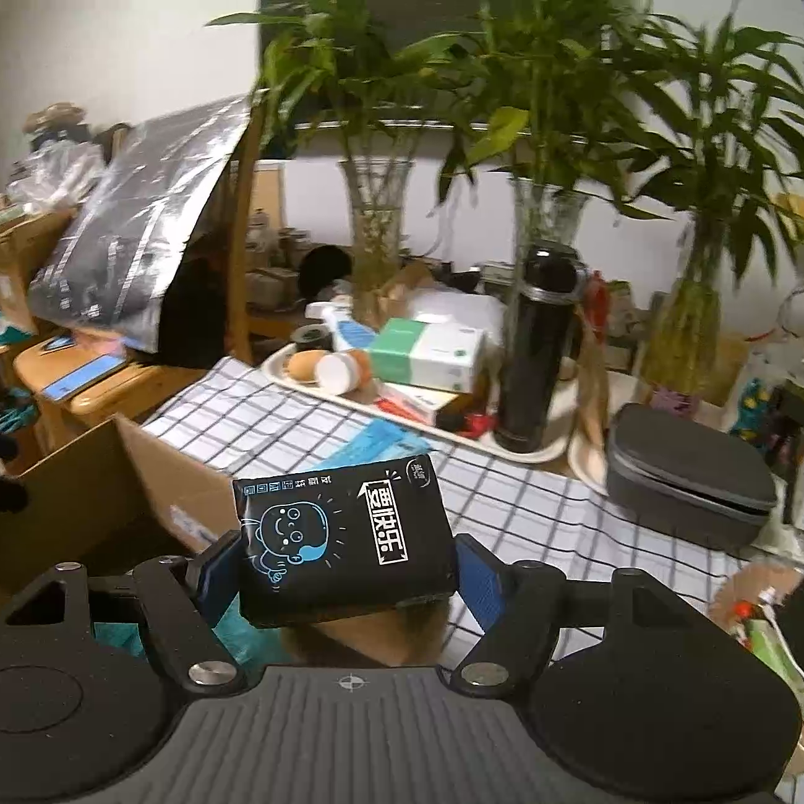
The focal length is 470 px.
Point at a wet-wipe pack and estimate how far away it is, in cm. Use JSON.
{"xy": [341, 542], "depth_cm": 12.2}
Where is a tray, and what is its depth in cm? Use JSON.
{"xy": [358, 400], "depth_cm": 61.5}
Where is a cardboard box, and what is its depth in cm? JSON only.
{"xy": [117, 498], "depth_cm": 31.6}
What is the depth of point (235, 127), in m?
0.708
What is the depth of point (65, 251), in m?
0.832
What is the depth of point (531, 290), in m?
0.425
